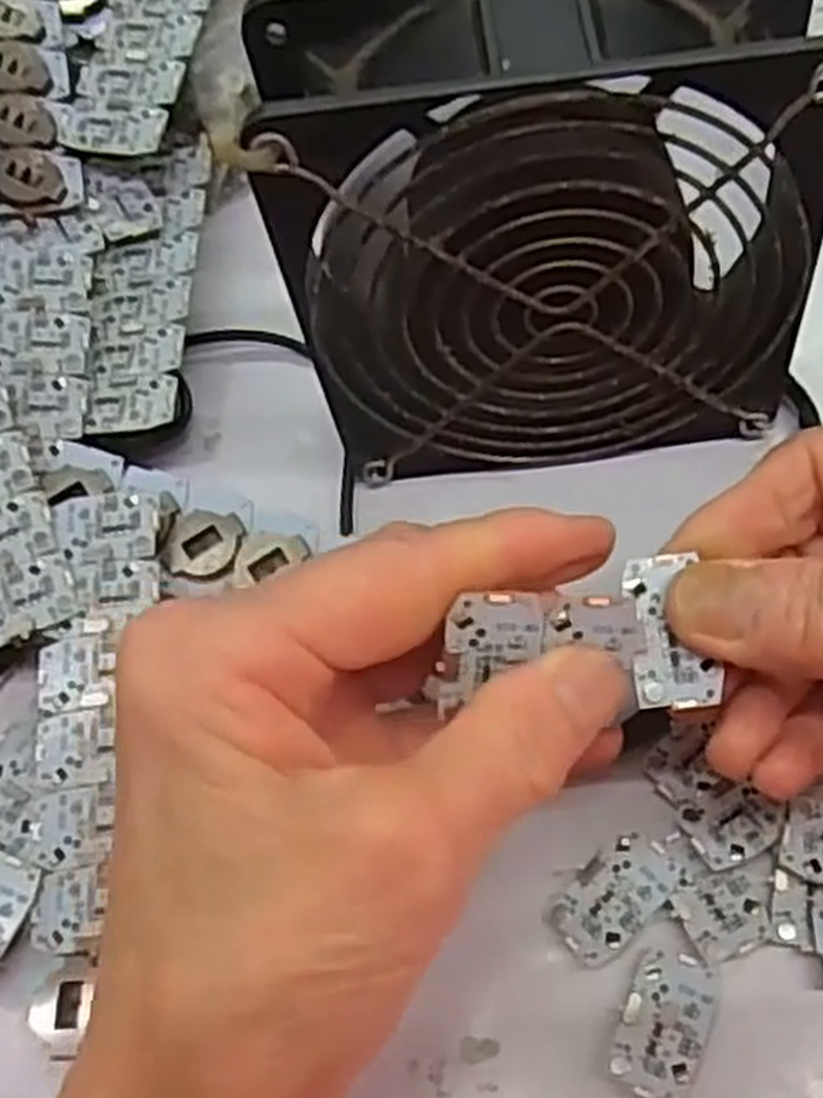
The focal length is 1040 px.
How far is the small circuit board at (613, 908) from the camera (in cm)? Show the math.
Edges: (662, 841), (566, 948)
Actual size ≈ 3.2 cm
Apparent size = √((662 − 566)² + (948 − 841)²) = 144 px
Depth = focal length × actual size / apparent size = 1040 × 3.2 / 144 = 23.1 cm
